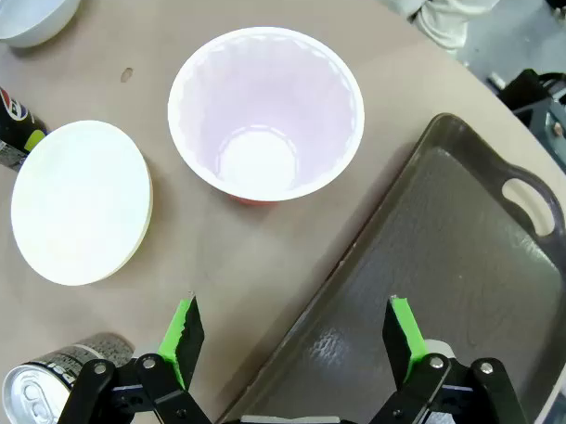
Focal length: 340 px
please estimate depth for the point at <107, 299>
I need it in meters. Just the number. 0.233
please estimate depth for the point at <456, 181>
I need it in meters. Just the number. 0.281
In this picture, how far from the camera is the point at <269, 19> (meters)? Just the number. 0.291
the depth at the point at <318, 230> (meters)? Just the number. 0.261
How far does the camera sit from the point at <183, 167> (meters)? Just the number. 0.258
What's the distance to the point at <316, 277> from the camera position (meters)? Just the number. 0.255
